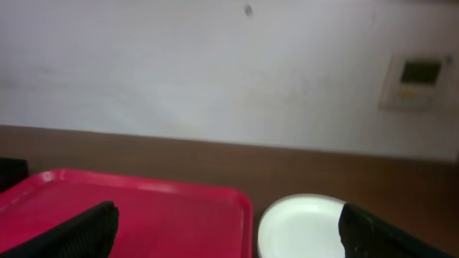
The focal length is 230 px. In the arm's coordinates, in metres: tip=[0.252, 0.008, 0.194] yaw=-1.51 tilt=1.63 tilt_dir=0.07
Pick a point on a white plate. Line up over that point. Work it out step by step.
White plate: at (298, 233)
Going straight down, the gripper lands: below the image
Offset right in the image ≈ 0.114 m
Offset up in the image ≈ 0.192 m
Image right, in the arm's axes = (cos(yaw), sin(yaw)) = (cos(-1.51), sin(-1.51)) = (0.061, -0.998)
Image up, in the arm's axes = (-sin(yaw), cos(yaw)) = (0.998, 0.061)
Move = offset right × image right + offset up × image up = 0.114 × (0.061, -0.998) + 0.192 × (0.998, 0.061) = (0.199, -0.102) m
Target = tip + move = (0.252, 0.008) + (0.199, -0.102) = (0.451, -0.094) m
Distance to move = √(0.199² + (-0.102)²) = 0.224 m
Lined up already (within 0.02 m)? 0.224 ≥ 0.02, so no
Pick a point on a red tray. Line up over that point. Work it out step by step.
Red tray: at (185, 219)
Going straight down, the gripper lands: below the image
Offset right in the image ≈ -0.060 m
Offset up in the image ≈ 0.217 m
Image right, in the arm's axes = (cos(yaw), sin(yaw)) = (cos(-1.51), sin(-1.51)) = (0.061, -0.998)
Image up, in the arm's axes = (-sin(yaw), cos(yaw)) = (0.998, 0.061)
Move = offset right × image right + offset up × image up = -0.060 × (0.061, -0.998) + 0.217 × (0.998, 0.061) = (0.213, 0.073) m
Target = tip + move = (0.252, 0.008) + (0.213, 0.073) = (0.465, 0.081) m
Distance to move = √(0.213² + 0.073²) = 0.225 m
Lined up already (within 0.02 m)? 0.225 ≥ 0.02, so no
